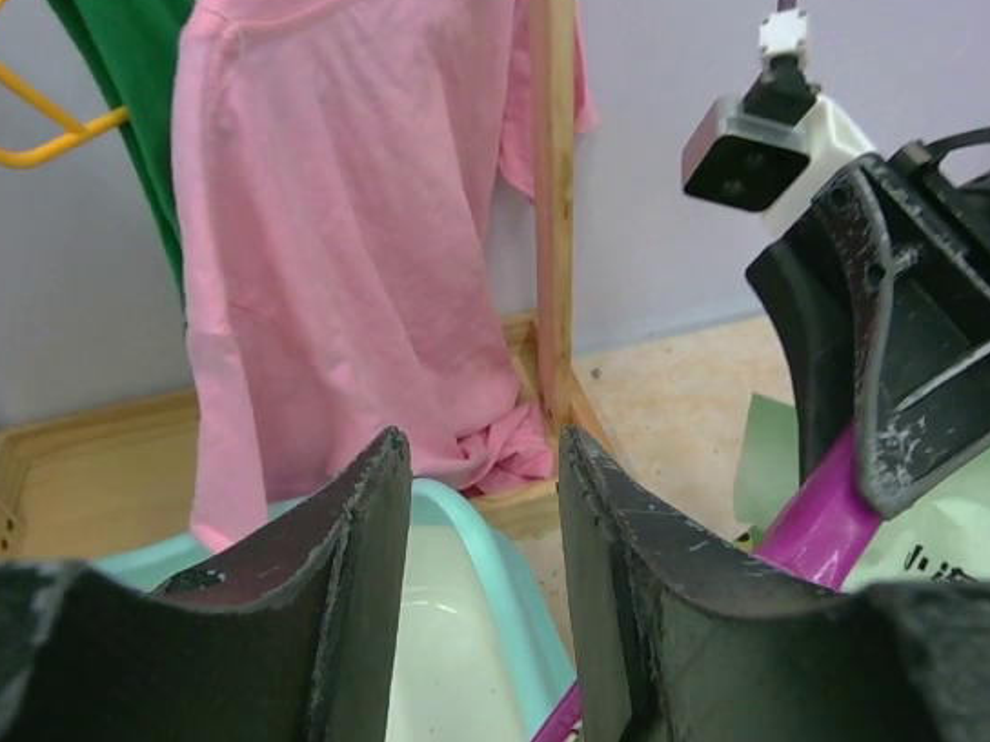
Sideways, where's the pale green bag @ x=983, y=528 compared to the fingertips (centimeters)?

right 22.1

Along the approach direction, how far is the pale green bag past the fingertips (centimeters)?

6.2

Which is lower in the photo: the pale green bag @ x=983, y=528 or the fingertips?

the pale green bag @ x=983, y=528

